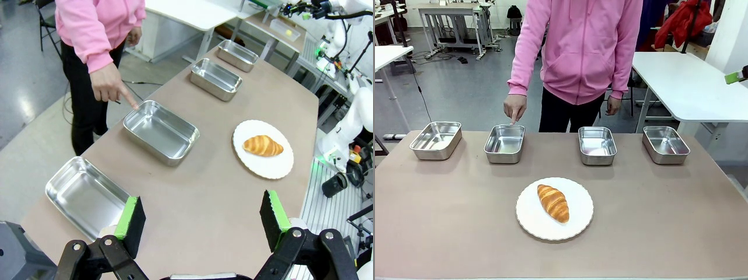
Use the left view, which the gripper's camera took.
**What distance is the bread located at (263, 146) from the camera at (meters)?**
0.611 meters

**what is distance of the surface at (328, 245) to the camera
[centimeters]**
7.6 centimeters

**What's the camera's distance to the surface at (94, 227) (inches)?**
16.1 inches

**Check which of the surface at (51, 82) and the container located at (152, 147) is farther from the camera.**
the surface at (51, 82)

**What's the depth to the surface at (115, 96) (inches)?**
21.4 inches

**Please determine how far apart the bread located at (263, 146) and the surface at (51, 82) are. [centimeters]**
203.1 centimeters

